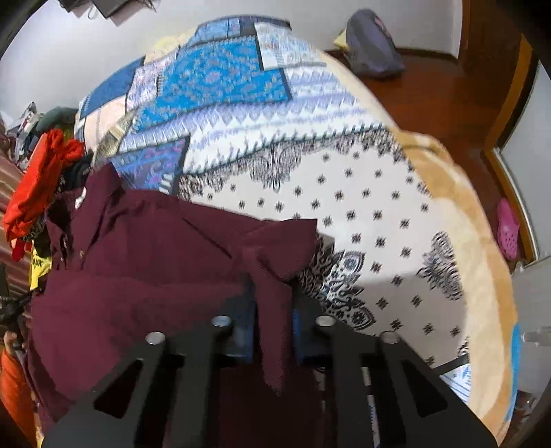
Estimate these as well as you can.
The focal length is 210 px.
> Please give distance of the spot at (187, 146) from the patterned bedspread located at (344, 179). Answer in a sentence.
A straight line from the spot at (187, 146) to the patterned bedspread located at (344, 179) would be 7.5 inches long.
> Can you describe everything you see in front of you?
I see a dark maroon garment spread over a white cloth with a small blue floral pattern. There is some bright red fabric at the left edge, and a reddish-brown floor at the upper right. Dark, blurry shapes that look like part of my gripper stick up at the bottom of the view.
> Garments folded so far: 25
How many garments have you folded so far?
I have folded 25 garments so far.
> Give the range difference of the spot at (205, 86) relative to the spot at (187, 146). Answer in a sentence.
The extra depth of the spot at (205, 86) over the spot at (187, 146) is 2.8 inches.
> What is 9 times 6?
54
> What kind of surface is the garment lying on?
A floral-patterned cloth, apparently on a bed
